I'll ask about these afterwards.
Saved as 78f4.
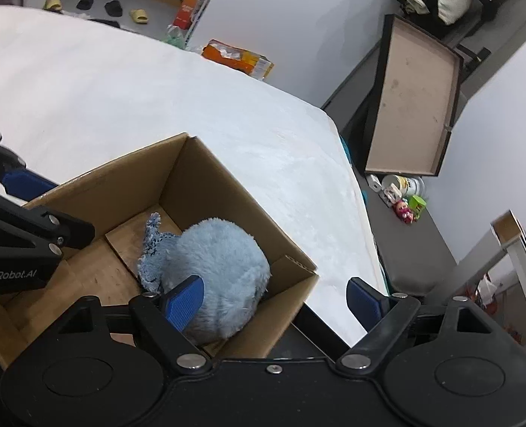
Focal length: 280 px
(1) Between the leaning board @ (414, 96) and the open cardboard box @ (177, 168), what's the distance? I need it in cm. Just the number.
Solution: 68.5
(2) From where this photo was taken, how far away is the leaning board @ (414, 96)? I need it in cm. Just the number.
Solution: 63.5
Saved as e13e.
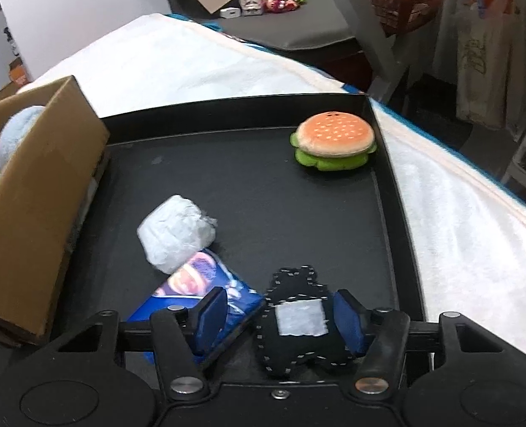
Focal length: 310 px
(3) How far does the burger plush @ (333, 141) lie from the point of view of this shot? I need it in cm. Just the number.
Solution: 21.6
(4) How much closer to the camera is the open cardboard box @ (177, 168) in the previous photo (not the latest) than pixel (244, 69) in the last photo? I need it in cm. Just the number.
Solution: 10.1
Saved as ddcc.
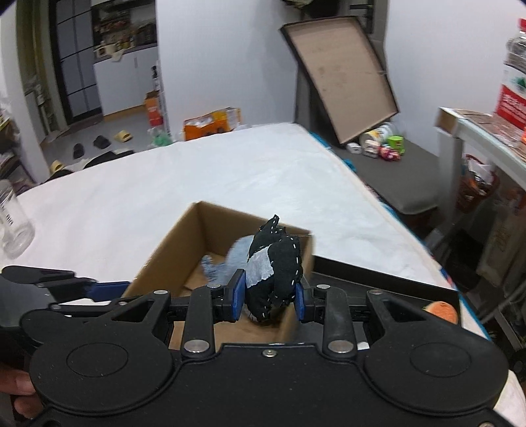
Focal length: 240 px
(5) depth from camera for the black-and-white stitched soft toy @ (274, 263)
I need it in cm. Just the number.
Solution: 12.1
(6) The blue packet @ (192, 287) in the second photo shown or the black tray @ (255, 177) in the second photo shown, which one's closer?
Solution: blue packet
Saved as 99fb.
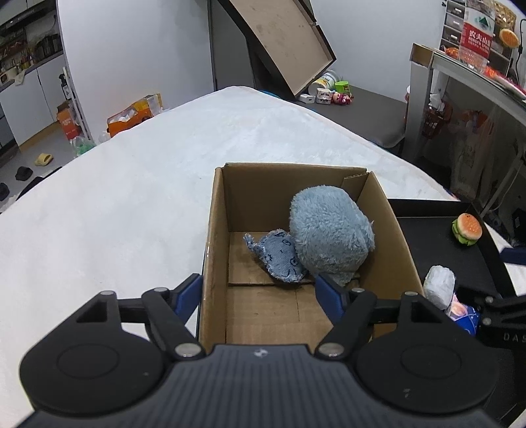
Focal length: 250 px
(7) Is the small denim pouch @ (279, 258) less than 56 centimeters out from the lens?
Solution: yes
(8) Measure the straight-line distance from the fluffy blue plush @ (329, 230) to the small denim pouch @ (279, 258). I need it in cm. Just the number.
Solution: 6.2
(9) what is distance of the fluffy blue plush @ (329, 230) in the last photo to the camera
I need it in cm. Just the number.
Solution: 19.5
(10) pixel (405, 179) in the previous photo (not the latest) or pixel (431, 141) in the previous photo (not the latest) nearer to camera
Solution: pixel (405, 179) in the previous photo (not the latest)
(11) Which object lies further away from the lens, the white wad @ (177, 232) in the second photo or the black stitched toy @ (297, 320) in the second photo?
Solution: white wad
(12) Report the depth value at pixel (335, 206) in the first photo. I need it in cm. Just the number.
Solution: 45.6
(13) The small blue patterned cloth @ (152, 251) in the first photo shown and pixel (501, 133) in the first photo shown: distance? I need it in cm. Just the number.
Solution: 100.0
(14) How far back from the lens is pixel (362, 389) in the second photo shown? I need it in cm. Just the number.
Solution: 5.3
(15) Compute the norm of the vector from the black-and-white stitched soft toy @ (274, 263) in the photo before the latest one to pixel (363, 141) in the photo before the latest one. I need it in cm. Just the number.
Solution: 71.5
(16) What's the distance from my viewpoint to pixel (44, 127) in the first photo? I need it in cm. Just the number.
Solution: 25.6
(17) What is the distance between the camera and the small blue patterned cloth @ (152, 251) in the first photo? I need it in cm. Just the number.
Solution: 21.3
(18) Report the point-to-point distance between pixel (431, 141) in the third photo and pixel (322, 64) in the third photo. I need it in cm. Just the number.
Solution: 49.2
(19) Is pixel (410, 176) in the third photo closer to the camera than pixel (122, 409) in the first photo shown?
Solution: no
